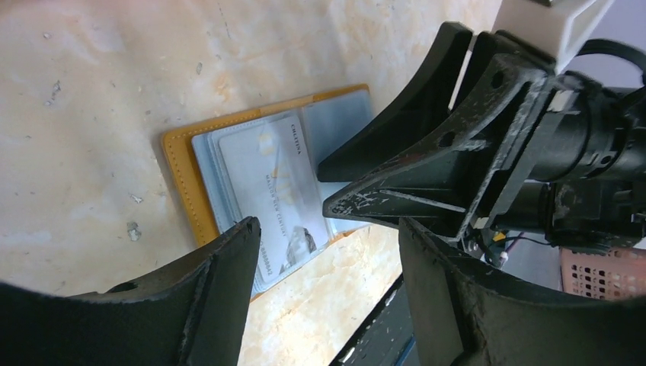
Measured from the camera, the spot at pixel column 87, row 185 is 14 centimeters away.
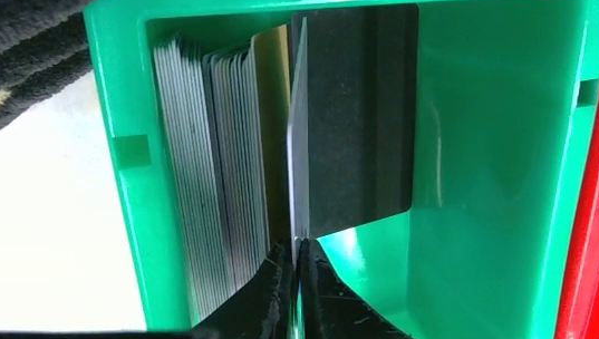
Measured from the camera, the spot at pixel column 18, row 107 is 14 centimeters away.
